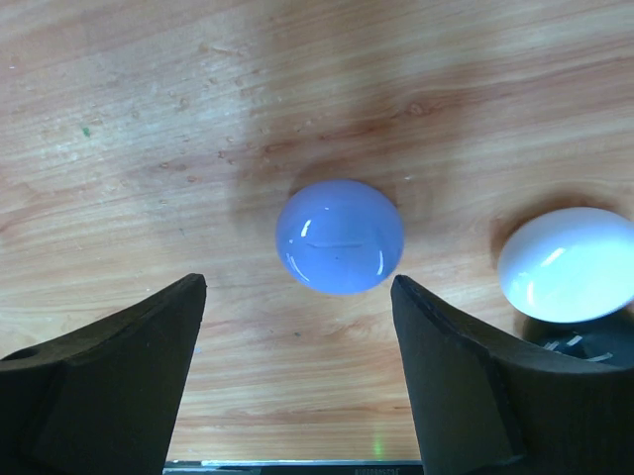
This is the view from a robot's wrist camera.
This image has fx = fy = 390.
<question>In terms of depth, which comes first from the camera: the spot at pixel <16, 357> or the spot at pixel <168, 171>? Answer in a sentence.</question>
<answer>Between the spot at pixel <16, 357> and the spot at pixel <168, 171>, the one closer to the camera is the spot at pixel <16, 357>.</answer>
<question>The spot at pixel <38, 102> and the spot at pixel <170, 239>: how much farther off is the second one? Answer in a sentence.</question>
<answer>The camera's distance to the spot at pixel <170, 239> is greater than its distance to the spot at pixel <38, 102> by 34 millimeters.</answer>
<question>Quick one: the spot at pixel <310, 47> nearer the lens than the spot at pixel <229, 178>? Write 1 for yes and 0 for no.</question>
<answer>1</answer>
<question>How long would a straight line from the spot at pixel <38, 102> to the spot at pixel <310, 47> be? Answer in a sentence.</question>
<answer>In the real scene, the spot at pixel <38, 102> and the spot at pixel <310, 47> are separated by 105 millimeters, point to point.</answer>
<question>Work out how far the spot at pixel <386, 236> is from the spot at pixel <168, 171>. Answer in a sentence.</question>
<answer>In the real scene, the spot at pixel <386, 236> and the spot at pixel <168, 171> are separated by 89 millimeters, point to point.</answer>
<question>Say how far the spot at pixel <16, 357> is from the spot at pixel <170, 239>. Answer in a sentence.</question>
<answer>From the spot at pixel <16, 357> to the spot at pixel <170, 239> it is 103 millimeters.</answer>
